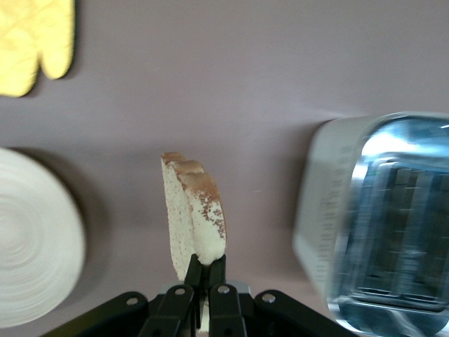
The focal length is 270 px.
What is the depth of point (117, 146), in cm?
45.0
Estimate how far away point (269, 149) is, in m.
0.448
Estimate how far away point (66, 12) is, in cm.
40.7
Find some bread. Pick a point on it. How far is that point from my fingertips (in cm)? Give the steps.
Where the fingertips would meet: pixel (208, 268), depth ≈ 16.4 cm
Bread: pixel (191, 218), depth ≈ 14.3 cm
Forward = object depth − fingertip depth = 14.3 − 16.4 = -2.1 cm
Right of the fingertips ≈ -0.8 cm
Down from the fingertips ≈ -3.4 cm
Straight-line distance = √(forward² + right² + down²) = √((-2.1)² + (-0.8)² + (-3.4)²) = 4.1 cm
